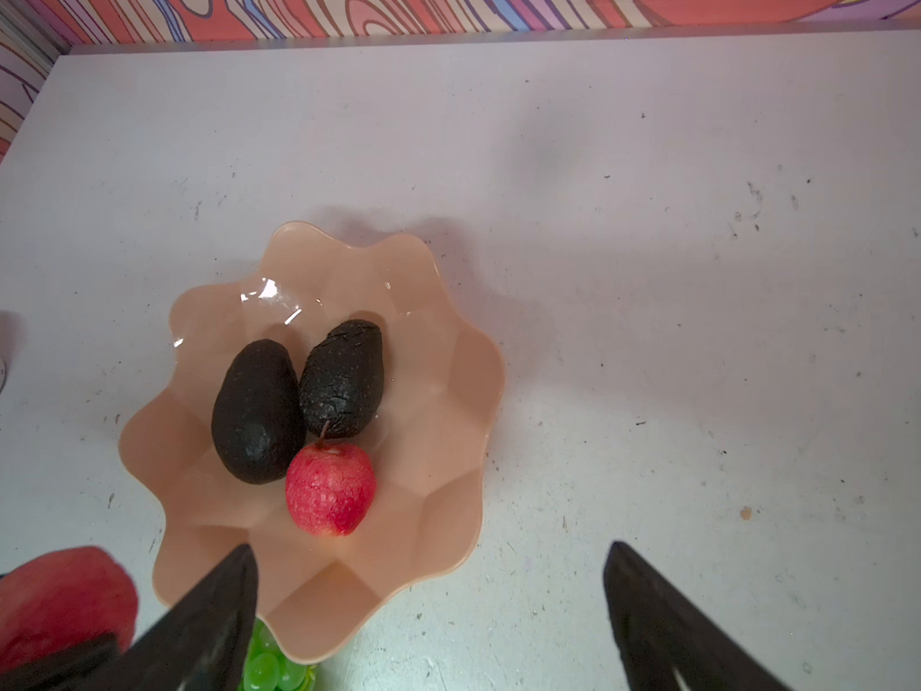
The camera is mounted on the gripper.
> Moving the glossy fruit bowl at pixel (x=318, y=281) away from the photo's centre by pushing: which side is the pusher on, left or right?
right
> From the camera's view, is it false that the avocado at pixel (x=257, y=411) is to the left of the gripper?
no
